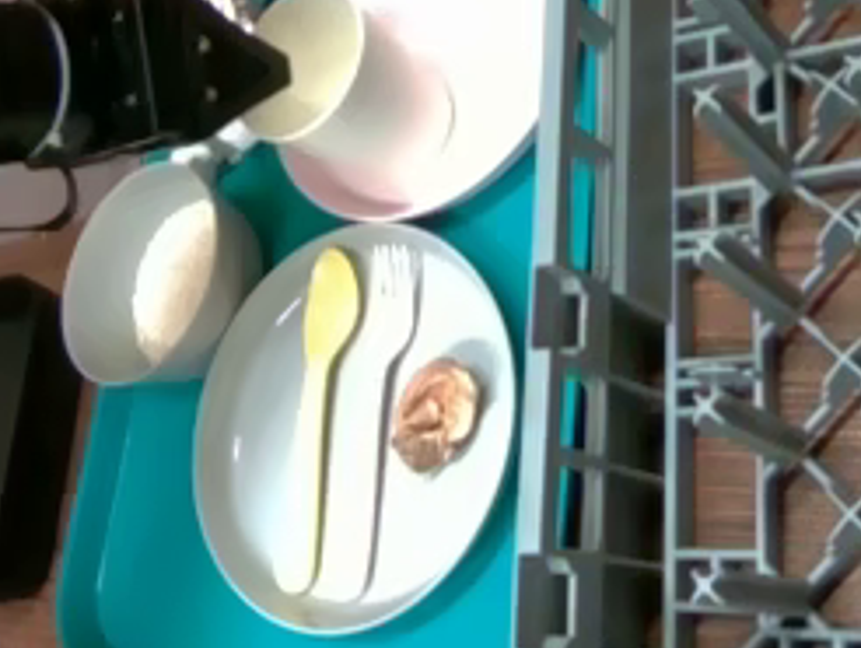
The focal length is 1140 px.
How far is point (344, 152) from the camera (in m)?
0.52
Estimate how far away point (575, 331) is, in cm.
39.9
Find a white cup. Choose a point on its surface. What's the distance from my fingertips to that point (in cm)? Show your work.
Where the fingertips would meet: at (513, 639), depth ≈ 9.5 cm
White cup: at (365, 110), depth ≈ 50.1 cm
Forward = object depth - fingertip depth = 50.1 - 9.5 = 40.6 cm
Right of the fingertips ≈ -6.6 cm
Down from the fingertips ≈ -8.4 cm
Distance = sqrt(forward^2 + right^2 + down^2) = sqrt(40.6^2 + (-6.6)^2 + (-8.4)^2) = 42.0 cm
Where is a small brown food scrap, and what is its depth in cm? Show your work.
Position in the image: (435, 415)
Edge pixels: (416, 471), (453, 362)
Size in the image = sqrt((453 - 416)^2 + (471 - 362)^2) = 115 px
Physical size ≈ 4.9 cm
Depth = focal length * physical size / size in the image = 1140 * 4.9 / 115 = 48.6 cm
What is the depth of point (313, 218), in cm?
59.5
